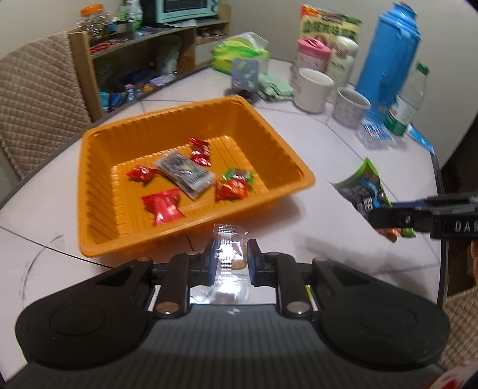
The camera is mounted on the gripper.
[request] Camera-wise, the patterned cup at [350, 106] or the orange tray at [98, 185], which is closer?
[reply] orange tray
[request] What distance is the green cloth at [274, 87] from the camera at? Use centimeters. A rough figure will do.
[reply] 48
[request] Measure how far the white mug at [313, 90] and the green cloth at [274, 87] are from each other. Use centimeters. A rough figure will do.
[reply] 9
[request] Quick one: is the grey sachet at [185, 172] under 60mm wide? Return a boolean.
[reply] true
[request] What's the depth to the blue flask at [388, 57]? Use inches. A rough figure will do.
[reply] 14
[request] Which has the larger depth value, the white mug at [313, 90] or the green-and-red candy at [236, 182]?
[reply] white mug
